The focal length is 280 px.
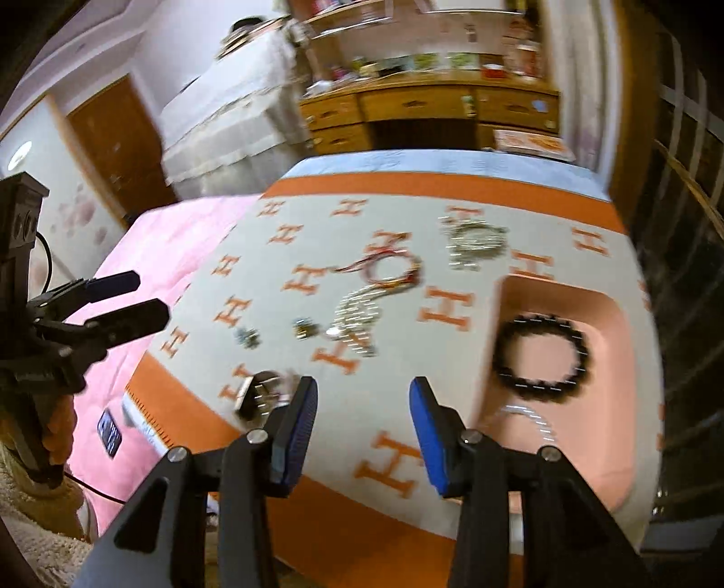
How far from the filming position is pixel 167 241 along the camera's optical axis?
0.910m

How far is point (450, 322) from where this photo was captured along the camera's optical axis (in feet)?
0.802

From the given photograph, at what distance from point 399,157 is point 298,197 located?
0.696ft

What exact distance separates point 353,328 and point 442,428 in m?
0.191

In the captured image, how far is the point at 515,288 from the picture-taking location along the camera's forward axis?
0.207 meters

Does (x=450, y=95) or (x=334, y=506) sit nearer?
(x=334, y=506)

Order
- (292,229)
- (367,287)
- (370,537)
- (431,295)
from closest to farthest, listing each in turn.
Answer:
(370,537), (431,295), (367,287), (292,229)

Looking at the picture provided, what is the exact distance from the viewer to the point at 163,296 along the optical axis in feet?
2.211

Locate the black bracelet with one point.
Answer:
(540, 357)

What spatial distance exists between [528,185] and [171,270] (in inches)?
38.50

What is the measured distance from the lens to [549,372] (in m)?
0.186

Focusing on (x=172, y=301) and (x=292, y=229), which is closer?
(x=292, y=229)

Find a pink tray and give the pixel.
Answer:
[626,343]

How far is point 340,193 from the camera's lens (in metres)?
0.437

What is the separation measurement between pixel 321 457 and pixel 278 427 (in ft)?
0.472

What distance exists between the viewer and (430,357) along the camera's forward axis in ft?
0.756

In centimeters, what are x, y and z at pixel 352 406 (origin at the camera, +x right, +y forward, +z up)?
(-0.9, 22.3, -7.9)

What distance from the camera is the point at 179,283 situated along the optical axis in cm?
68.0

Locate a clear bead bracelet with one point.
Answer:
(529, 415)

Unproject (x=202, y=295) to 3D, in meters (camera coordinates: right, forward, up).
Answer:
(-0.248, 0.379, 0.026)
